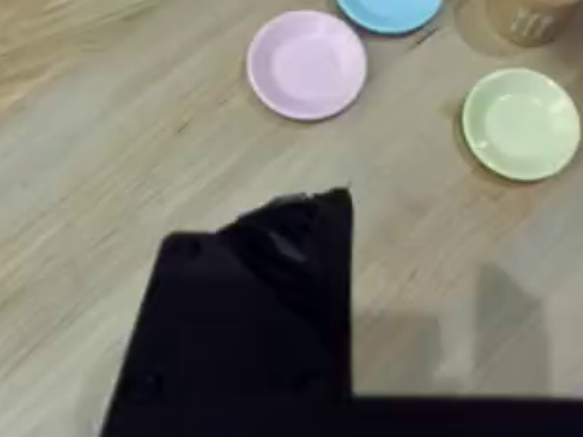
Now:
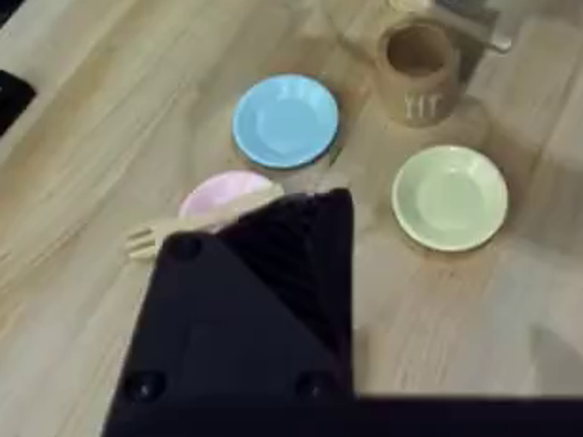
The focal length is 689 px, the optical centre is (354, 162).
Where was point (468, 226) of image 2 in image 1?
[527, 158]
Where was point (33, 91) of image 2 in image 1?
out of view
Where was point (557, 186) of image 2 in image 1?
out of view
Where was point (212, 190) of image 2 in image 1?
[299, 23]
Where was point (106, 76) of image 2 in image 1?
out of view
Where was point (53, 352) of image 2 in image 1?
[85, 118]
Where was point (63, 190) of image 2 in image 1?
out of view
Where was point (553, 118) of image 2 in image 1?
out of view
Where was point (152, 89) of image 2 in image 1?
out of view
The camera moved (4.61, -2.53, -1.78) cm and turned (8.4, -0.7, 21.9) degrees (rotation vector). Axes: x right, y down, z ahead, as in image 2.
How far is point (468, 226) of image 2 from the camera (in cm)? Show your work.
Match in image 1: (527, 158)
Lens distortion: small
Corrected for the turn = (527, 158) rotated by (-8.4, 0.7, -21.9) degrees = (541, 191)
Parallax in x = 541 - 468 = 73 px
Pixels from centre = 541 - 354 = 187 px
Depth = (focal length × move right - pixels from centre × move ahead) / parallax = (689 × 4.61 - 187 × (-1.78)) / 73 = (3176.29 - (-332.86)) / 73 = 3509.15 / 73 = 48.1 cm
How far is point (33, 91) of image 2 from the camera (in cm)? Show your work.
Match in image 1: out of view, so can't triangulate
Estimated depth ≈ 55.0 cm
